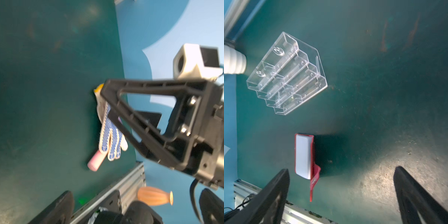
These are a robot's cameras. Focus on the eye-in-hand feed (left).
(1) Between the dotted glove seen at (111, 134) and point (96, 59), what's closest to the camera? Reply in plain English.
Solution: The dotted glove seen at (111, 134) is nearer.
(2) Between the pink cylinder seen at (95, 161) and point (47, 184), what's closest to the camera? Reply in plain English.
Solution: Point (47, 184) is nearer.
(3) Between point (164, 56) and point (43, 42), what's closest to the camera? Reply in plain English.
Solution: Point (43, 42) is nearer.
